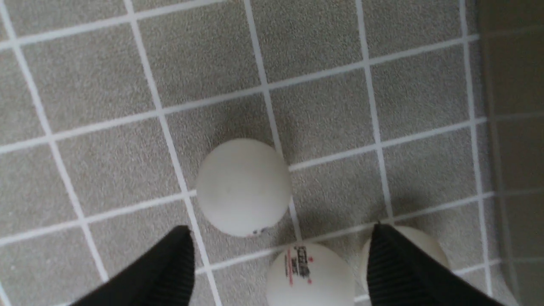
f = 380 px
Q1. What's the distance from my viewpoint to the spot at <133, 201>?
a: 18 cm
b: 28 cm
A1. a: 18 cm

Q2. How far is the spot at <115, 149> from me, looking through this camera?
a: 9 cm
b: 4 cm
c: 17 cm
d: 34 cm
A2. c: 17 cm

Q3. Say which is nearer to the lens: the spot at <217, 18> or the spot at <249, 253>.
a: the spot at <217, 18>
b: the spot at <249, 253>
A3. a: the spot at <217, 18>

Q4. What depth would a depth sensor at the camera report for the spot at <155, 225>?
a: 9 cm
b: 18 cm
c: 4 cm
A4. b: 18 cm

